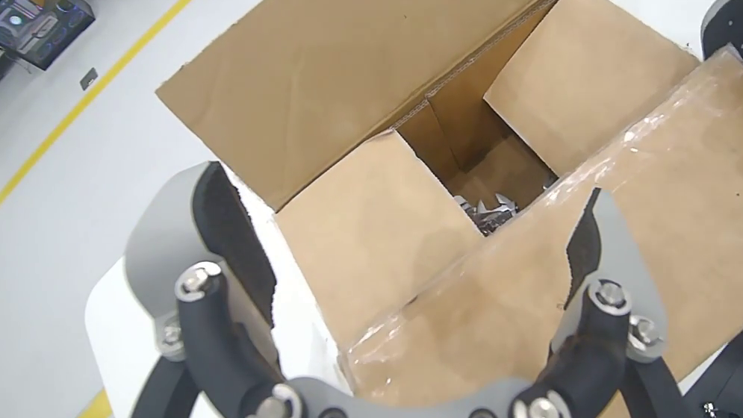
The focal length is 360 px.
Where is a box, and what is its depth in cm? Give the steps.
Position in the image: (435, 57)
Opposite edges: (322, 313), (658, 35)
Apparent span = sqrt((658 - 322)^2 + (313 - 35)^2) = 436 px
Real span ≈ 31.0 cm
Distance from the camera = focal length * real span / apparent span = 360 * 31.0 / 436 = 25.6 cm
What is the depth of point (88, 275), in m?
1.355
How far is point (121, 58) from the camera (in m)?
1.819
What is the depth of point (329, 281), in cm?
25.1
